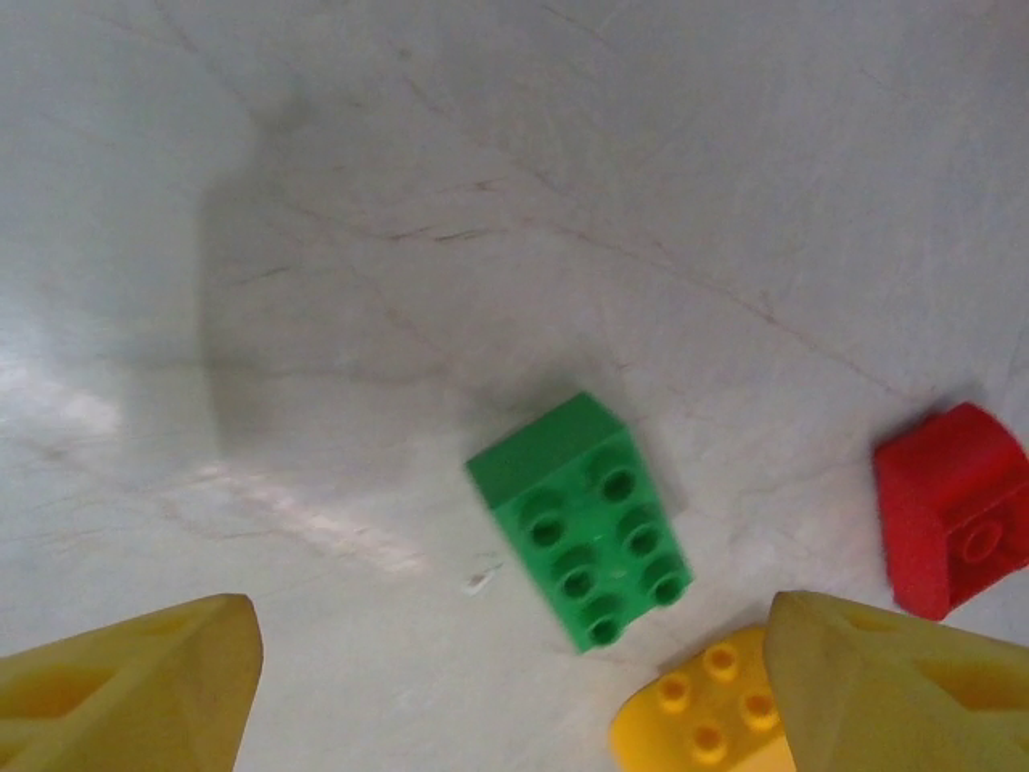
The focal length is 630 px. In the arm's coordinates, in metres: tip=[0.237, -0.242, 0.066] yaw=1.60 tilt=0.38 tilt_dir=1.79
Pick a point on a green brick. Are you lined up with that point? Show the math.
Green brick: at (582, 525)
Where the gripper would land: (427, 477)
Offset right in the picture ≈ 0.027 m
Offset up in the picture ≈ -0.006 m
Picture right, in the arm's axes = (cos(yaw), sin(yaw)) = (cos(1.60), sin(1.60)) = (-0.029, 1.000)
Picture up, in the arm's axes = (-sin(yaw), cos(yaw)) = (-1.000, -0.029)
Move = offset right × picture right + offset up × picture up = 0.027 × (-0.029, 1.000) + (-0.006) × (-1.000, -0.029) = (0.005, 0.027) m
Target = tip + move = (0.237, -0.242) + (0.005, 0.027) = (0.242, -0.215) m
Length of the move = √(0.005² + 0.027²) = 0.027 m
Lined up (within 0.02 m)? 0.027 ≥ 0.02, so no
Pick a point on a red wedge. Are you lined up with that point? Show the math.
Red wedge: at (952, 507)
Where the gripper would land: (427, 477)
Offset right in the picture ≈ 0.130 m
Offset up in the picture ≈ -0.023 m
Picture right, in the arm's axes = (cos(yaw), sin(yaw)) = (cos(1.60), sin(1.60)) = (-0.029, 1.000)
Picture up, in the arm's axes = (-sin(yaw), cos(yaw)) = (-1.000, -0.029)
Move = offset right × picture right + offset up × picture up = 0.130 × (-0.029, 1.000) + (-0.023) × (-1.000, -0.029) = (0.019, 0.131) m
Target = tip + move = (0.237, -0.242) + (0.019, 0.131) = (0.256, -0.111) m
Length of the move = √(0.019² + 0.131²) = 0.132 m
Lined up (within 0.02 m)? 0.132 ≥ 0.02, so no
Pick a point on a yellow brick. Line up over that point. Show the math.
Yellow brick: at (700, 726)
Where the gripper would land: (427, 477)
Offset right in the picture ≈ 0.063 m
Offset up in the picture ≈ -0.076 m
Picture right, in the arm's axes = (cos(yaw), sin(yaw)) = (cos(1.60), sin(1.60)) = (-0.029, 1.000)
Picture up, in the arm's axes = (-sin(yaw), cos(yaw)) = (-1.000, -0.029)
Move = offset right × picture right + offset up × picture up = 0.063 × (-0.029, 1.000) + (-0.076) × (-1.000, -0.029) = (0.074, 0.065) m
Target = tip + move = (0.237, -0.242) + (0.074, 0.065) = (0.311, -0.177) m
Length of the move = √(0.074² + 0.065²) = 0.098 m
Lined up to begin with (within 0.02 m)? 0.098 ≥ 0.02, so no
